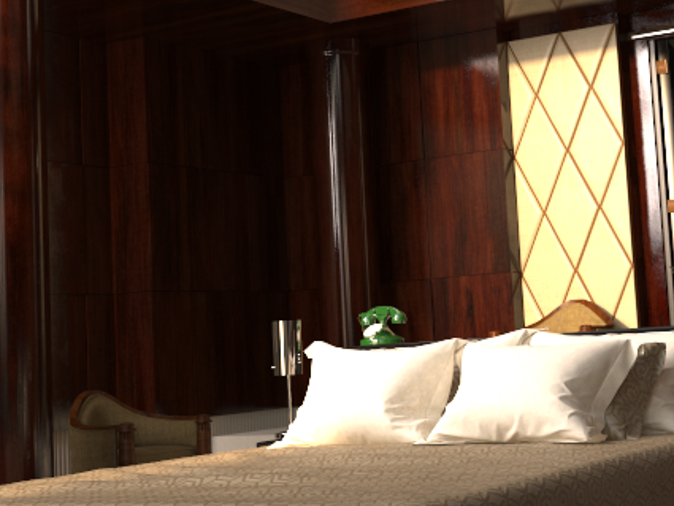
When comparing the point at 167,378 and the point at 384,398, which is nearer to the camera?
the point at 384,398

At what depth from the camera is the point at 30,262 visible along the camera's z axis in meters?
5.20

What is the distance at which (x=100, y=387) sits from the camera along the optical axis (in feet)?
22.2

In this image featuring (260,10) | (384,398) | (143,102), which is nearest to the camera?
(384,398)

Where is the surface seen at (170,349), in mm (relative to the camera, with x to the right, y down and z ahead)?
(-778, 452, 6812)

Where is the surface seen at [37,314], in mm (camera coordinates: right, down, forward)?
(-1064, 216, 5208)

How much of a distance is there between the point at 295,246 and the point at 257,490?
15.8 ft

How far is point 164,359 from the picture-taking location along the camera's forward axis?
22.2 feet

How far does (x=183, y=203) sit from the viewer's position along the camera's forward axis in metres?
6.96

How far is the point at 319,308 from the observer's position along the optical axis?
706 centimetres

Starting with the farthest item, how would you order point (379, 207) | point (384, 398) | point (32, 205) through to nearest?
point (379, 207) > point (32, 205) > point (384, 398)

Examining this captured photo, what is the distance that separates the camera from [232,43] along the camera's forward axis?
706 cm

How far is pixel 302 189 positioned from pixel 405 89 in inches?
32.0

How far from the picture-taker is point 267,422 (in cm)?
739

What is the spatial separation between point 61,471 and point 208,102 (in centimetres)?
193

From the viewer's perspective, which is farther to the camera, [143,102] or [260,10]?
[143,102]

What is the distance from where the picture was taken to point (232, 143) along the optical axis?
23.9ft

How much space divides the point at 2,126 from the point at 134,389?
1941 millimetres

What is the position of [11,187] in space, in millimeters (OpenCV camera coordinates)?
(-1154, -237, 5184)

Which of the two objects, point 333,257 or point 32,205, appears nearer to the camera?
point 32,205

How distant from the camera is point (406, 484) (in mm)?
2750

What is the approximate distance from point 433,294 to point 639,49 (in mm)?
1592

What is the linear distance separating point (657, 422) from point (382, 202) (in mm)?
3713
